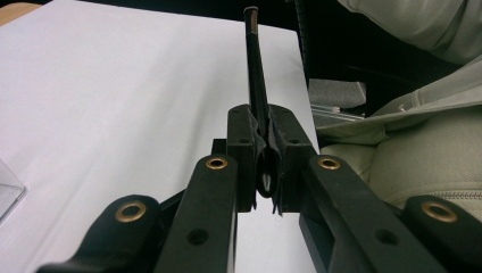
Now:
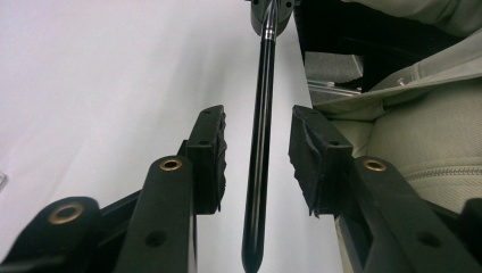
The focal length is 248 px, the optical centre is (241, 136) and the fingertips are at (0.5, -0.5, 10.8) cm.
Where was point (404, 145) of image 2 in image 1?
[404, 169]
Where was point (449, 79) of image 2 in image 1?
[447, 106]
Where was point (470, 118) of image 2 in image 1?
[467, 145]
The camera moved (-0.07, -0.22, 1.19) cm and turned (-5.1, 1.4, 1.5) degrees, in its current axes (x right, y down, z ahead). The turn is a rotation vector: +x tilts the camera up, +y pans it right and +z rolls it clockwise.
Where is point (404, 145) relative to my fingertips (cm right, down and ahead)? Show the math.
Same point in image 1: (404, 169)
Lens distortion: small
With the camera's turn undone = (404, 169) rotated by (5.1, -1.4, -1.5) degrees = (395, 142)
Disparity in x = 395 - 404 = -9 px, too small to triangulate
Depth ≈ 24.6 cm
Right of the camera ≈ 16.4 cm
Down from the camera ≈ 0.8 cm
Offset = (right, down, depth) - fingertips = (16.4, 0.8, 24.6) - (0.5, -0.5, 10.8) = (15.9, 1.3, 13.8) cm
Between the fingers? no
